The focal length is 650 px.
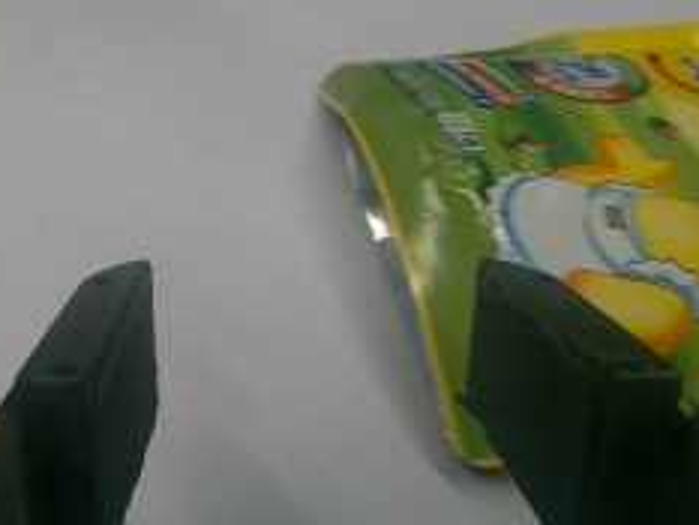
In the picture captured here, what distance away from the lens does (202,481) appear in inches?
5.57

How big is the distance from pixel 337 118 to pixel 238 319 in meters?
0.089

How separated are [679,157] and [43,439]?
0.594ft

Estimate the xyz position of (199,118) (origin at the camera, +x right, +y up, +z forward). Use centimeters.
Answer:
(-5.1, 4.9, 21.6)

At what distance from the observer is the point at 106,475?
6.9 cm

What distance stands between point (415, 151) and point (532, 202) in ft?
0.107

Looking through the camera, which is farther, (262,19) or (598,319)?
(262,19)

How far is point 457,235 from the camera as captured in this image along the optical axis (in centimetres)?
16.4

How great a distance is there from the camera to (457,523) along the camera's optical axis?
0.145 meters

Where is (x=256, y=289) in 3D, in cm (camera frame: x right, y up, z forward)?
(-2.6, -0.7, 17.6)

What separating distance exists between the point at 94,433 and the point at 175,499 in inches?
3.18

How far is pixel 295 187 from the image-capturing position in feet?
0.660

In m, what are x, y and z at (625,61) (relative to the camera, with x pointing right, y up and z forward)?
(0.088, 0.065, 0.226)

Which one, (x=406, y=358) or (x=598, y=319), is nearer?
(x=598, y=319)

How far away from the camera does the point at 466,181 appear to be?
0.174 meters

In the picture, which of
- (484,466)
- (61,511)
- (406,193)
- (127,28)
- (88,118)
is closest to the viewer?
(61,511)

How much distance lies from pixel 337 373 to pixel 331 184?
0.066 meters

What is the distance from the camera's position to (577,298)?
90 millimetres

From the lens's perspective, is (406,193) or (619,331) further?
(406,193)

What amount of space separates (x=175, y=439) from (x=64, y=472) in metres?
0.083

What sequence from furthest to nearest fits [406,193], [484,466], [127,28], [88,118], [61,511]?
1. [127,28]
2. [88,118]
3. [406,193]
4. [484,466]
5. [61,511]

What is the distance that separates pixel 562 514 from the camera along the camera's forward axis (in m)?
0.078

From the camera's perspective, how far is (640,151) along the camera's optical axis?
0.191 m
